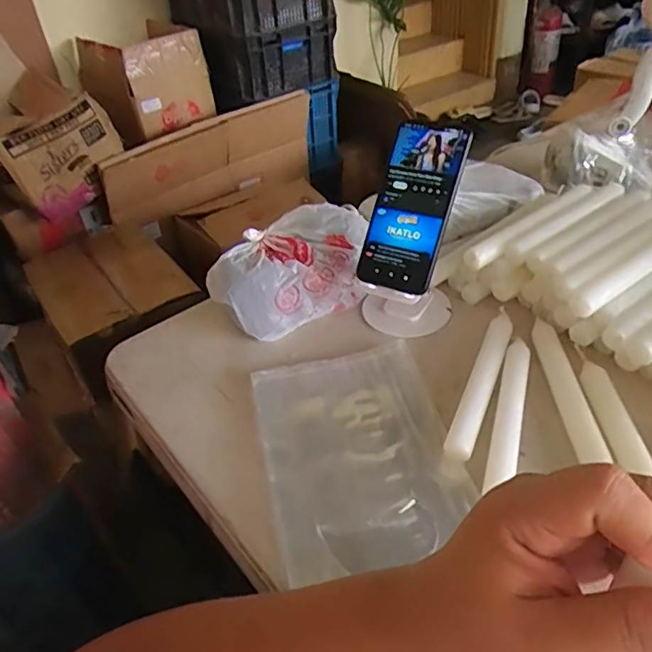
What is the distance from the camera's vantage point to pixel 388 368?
533 millimetres

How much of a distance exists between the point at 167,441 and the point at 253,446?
91mm

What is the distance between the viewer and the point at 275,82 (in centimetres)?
197.0

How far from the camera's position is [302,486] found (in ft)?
1.460

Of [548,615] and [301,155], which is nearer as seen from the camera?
[548,615]

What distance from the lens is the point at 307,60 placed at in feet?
6.633

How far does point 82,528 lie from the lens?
0.714 metres

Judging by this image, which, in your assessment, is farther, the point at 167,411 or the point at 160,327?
the point at 160,327

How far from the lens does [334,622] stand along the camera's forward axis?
0.239m

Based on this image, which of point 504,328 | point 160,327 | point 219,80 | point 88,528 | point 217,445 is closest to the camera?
point 217,445

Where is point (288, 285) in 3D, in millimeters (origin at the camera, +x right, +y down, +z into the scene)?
(-39, -42, 580)

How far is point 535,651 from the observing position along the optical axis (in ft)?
0.590

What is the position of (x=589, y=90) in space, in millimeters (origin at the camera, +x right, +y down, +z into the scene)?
(792, -707, 1682)

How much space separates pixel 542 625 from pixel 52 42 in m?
2.779

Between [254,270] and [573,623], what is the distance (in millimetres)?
452

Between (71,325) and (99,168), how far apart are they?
22.53 inches

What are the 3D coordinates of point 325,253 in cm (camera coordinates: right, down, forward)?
(0.0, -7.9, 61.0)

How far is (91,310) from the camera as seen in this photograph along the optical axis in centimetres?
124.9

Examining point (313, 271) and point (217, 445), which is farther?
point (313, 271)

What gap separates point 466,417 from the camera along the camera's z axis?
1.559 feet

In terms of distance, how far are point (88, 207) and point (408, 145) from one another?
133.7cm

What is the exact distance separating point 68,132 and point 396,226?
1.379 m

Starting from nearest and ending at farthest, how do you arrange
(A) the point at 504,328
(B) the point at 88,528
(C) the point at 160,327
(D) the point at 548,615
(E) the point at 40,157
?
(D) the point at 548,615 < (A) the point at 504,328 < (C) the point at 160,327 < (B) the point at 88,528 < (E) the point at 40,157
